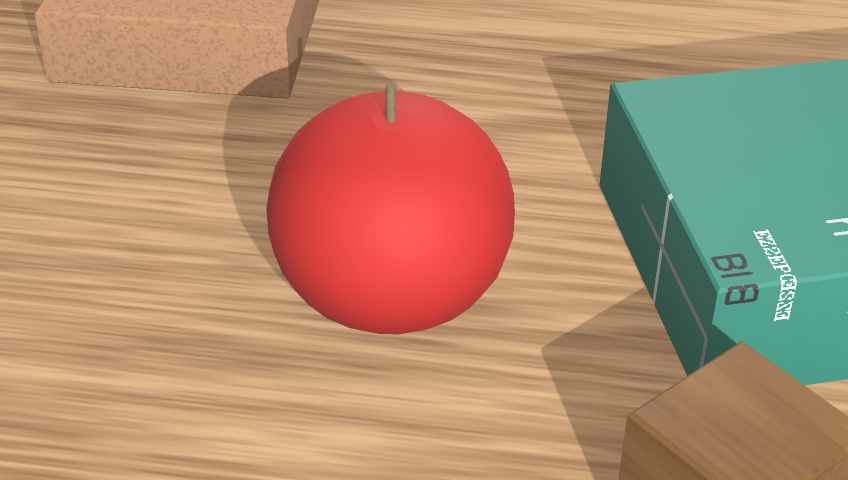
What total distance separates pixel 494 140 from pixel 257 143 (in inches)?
2.86

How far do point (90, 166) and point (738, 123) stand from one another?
0.190 m

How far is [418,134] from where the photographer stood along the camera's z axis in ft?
1.209

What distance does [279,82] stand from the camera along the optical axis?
0.477 meters

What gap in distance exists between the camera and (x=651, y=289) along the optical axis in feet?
1.339

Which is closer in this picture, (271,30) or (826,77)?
(826,77)

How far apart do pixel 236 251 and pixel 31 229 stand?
6.0cm

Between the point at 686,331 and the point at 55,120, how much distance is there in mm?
210

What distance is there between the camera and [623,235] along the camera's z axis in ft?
1.406

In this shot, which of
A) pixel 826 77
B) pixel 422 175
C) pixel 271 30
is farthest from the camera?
pixel 271 30

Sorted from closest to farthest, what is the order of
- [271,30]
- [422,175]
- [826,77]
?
[422,175] → [826,77] → [271,30]

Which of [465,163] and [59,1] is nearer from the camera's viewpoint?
[465,163]

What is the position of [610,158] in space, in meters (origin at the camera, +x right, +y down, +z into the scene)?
(0.053, -0.023, 0.432)

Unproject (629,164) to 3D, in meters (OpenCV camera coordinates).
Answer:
(0.056, -0.021, 0.415)

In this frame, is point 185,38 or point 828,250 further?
point 185,38

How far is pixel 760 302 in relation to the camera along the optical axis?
36.2 centimetres

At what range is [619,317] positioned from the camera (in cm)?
40.5

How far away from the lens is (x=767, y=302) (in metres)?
0.362

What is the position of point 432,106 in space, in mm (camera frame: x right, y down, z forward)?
(2, -33, 379)

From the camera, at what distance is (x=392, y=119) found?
1.216ft

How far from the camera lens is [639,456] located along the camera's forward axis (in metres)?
0.330

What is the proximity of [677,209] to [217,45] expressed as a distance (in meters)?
0.165
